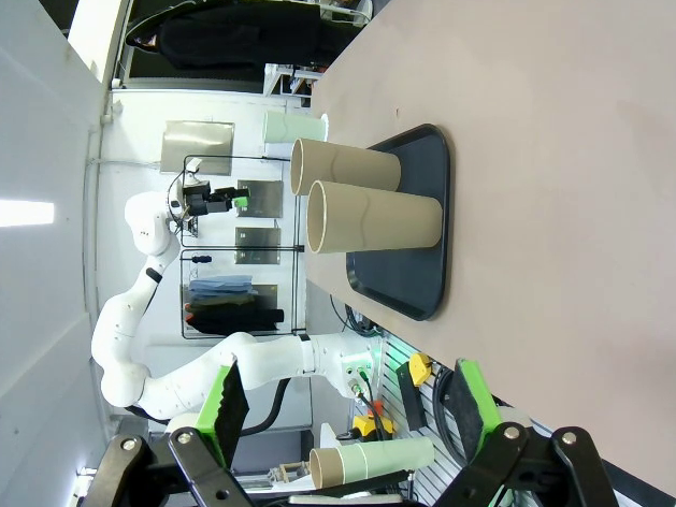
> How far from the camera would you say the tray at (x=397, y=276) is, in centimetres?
59.8 centimetres
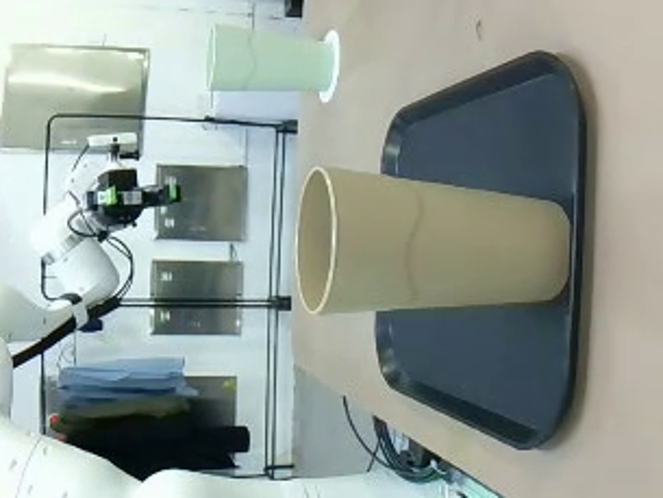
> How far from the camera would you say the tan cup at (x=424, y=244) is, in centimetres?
43.8 centimetres
